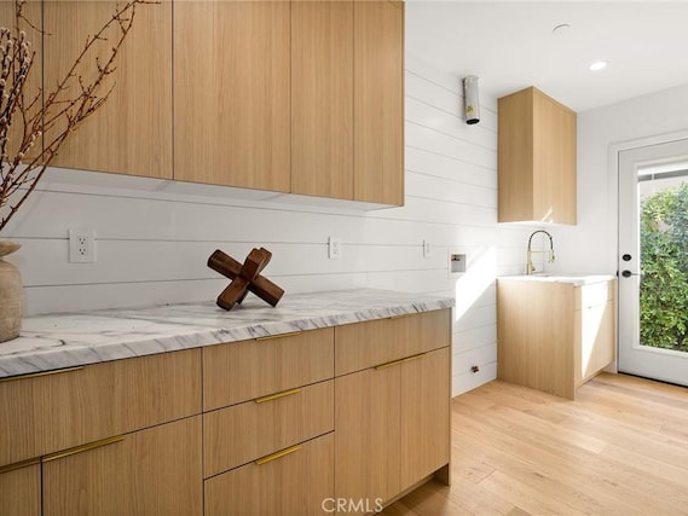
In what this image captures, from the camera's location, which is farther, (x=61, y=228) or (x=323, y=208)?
(x=323, y=208)

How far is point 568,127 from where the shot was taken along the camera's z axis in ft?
11.4

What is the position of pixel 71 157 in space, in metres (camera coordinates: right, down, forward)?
(-0.82, -0.30, 1.13)

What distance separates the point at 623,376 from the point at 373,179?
311cm

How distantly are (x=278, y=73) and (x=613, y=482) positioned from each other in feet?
8.05

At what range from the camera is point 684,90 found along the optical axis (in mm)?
2975

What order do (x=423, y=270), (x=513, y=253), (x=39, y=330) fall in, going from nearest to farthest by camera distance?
1. (x=39, y=330)
2. (x=423, y=270)
3. (x=513, y=253)

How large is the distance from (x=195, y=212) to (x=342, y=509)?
4.40ft

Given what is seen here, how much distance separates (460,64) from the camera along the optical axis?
2.68m

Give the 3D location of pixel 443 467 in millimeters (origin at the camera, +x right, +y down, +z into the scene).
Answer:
(489, 1030, 1822)

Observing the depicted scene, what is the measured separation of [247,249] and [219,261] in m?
0.32

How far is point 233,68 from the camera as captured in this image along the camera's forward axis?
1.42 m

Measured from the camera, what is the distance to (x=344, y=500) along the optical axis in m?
1.40

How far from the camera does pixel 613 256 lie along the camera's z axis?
11.0 ft

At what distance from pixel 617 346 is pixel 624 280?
0.60m

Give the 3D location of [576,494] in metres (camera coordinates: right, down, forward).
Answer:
(1.08, 1.10, 1.70)

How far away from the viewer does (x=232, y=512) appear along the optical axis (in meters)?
1.12

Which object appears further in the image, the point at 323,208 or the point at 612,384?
the point at 612,384

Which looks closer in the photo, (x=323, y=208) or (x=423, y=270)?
(x=323, y=208)

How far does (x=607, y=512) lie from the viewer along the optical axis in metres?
1.58

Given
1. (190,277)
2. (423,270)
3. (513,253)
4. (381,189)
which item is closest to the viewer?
(190,277)

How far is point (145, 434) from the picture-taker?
0.97 m

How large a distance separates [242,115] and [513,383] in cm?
296
